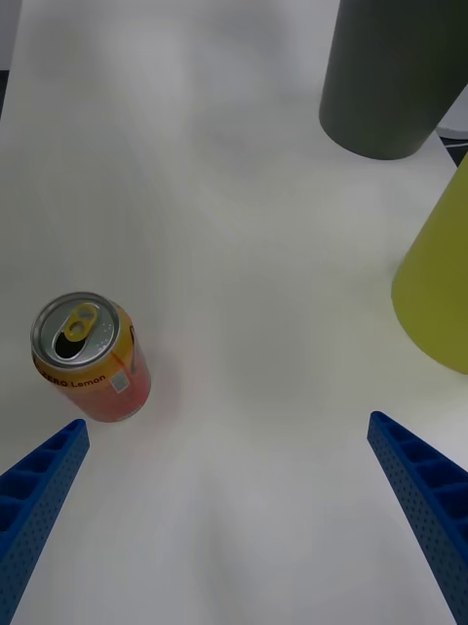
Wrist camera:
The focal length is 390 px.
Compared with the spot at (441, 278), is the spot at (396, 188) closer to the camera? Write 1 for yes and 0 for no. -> 0
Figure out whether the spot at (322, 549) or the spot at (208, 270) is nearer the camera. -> the spot at (322, 549)
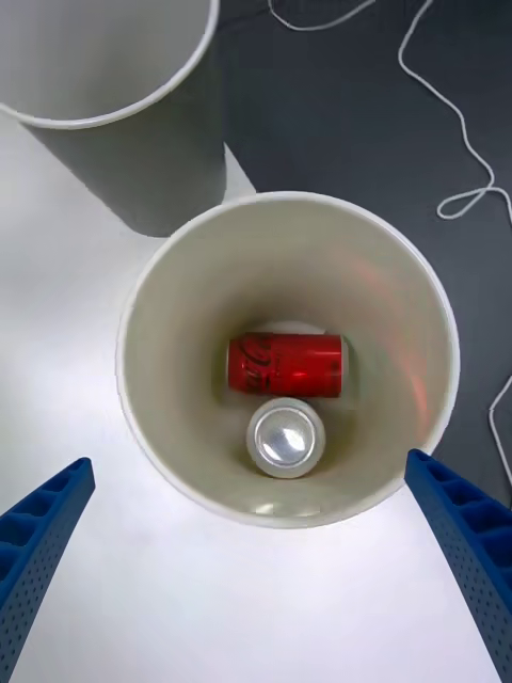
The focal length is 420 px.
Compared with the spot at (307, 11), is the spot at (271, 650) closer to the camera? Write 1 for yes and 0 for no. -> 1
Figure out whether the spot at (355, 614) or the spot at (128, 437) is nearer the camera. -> the spot at (355, 614)
